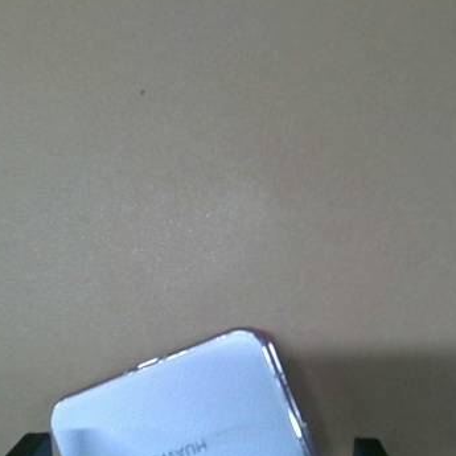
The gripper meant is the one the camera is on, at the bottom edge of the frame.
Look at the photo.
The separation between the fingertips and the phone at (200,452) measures 1cm.
